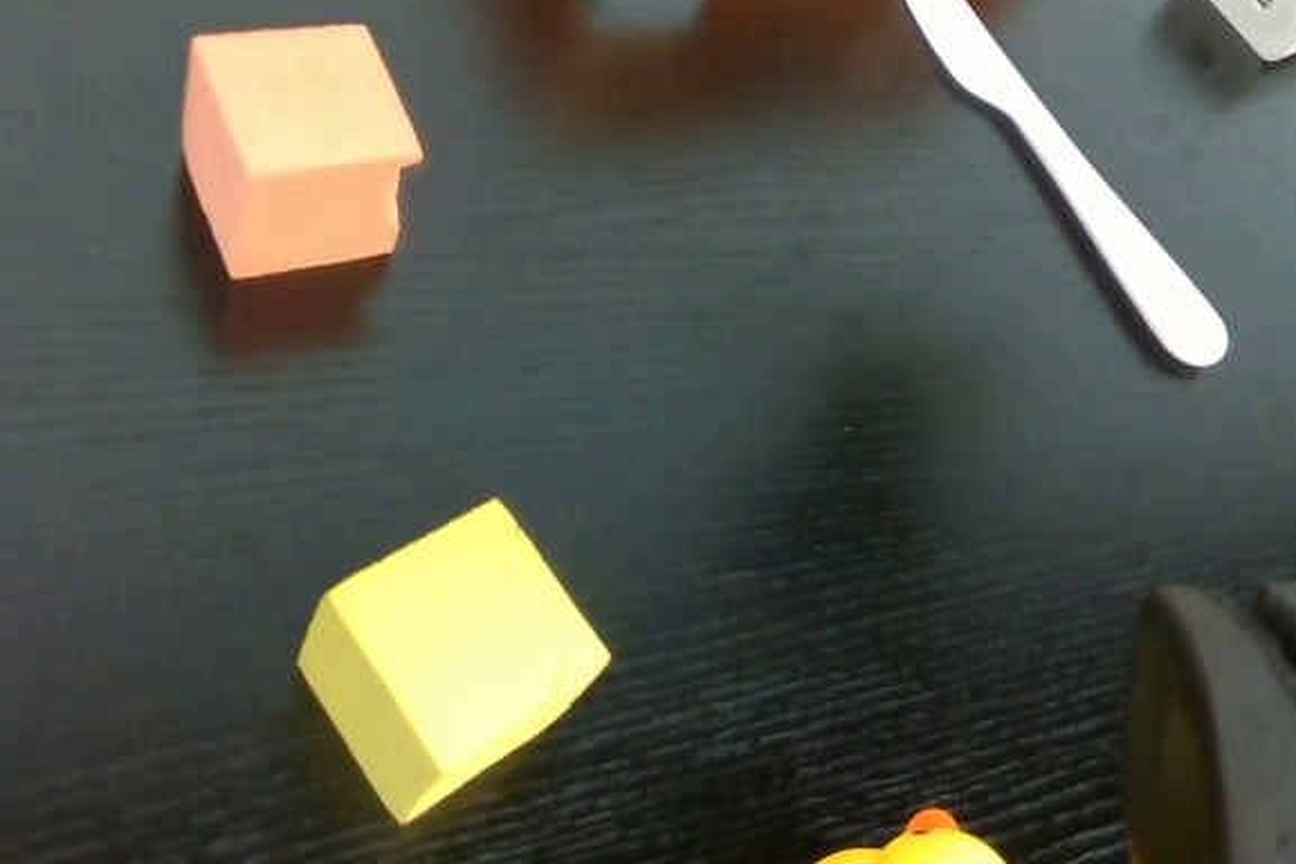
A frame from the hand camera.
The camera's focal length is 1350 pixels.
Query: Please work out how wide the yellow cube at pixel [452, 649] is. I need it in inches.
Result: Just about 1.9 inches.
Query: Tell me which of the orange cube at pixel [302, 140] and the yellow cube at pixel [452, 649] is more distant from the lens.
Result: The orange cube.
